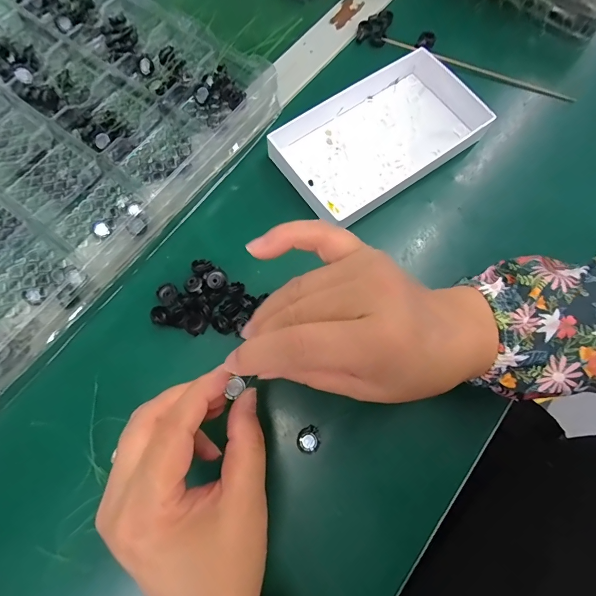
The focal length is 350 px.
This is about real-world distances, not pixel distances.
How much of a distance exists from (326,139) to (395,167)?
0.07 metres

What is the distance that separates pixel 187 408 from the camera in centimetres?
16.6

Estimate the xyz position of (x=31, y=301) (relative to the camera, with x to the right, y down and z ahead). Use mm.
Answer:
(-196, 2, 260)

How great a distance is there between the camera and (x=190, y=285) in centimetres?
27.7

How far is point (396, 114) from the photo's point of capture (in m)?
0.34

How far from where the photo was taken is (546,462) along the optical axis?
1.095 ft

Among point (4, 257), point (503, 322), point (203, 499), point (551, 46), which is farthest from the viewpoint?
point (551, 46)

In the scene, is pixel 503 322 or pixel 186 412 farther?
pixel 503 322

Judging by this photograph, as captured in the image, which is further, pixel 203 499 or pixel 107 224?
pixel 107 224

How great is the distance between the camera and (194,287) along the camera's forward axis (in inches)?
10.97

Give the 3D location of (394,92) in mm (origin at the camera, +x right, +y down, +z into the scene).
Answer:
(94, -199, 344)

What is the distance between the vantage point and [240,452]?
0.563ft

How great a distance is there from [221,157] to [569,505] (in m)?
0.44

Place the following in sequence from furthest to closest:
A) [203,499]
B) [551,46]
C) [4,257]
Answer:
[551,46] → [4,257] → [203,499]

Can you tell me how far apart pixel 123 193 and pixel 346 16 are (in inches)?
11.69

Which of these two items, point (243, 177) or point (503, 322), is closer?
point (503, 322)

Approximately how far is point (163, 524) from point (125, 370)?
0.15m

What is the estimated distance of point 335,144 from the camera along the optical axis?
32.3 centimetres

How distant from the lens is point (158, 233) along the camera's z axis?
0.974 ft

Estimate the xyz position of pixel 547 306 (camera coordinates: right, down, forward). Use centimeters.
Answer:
(14.3, 0.5, 20.2)

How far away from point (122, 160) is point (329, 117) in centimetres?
18.8

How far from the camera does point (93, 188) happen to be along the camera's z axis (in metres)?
0.29

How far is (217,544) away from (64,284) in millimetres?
217
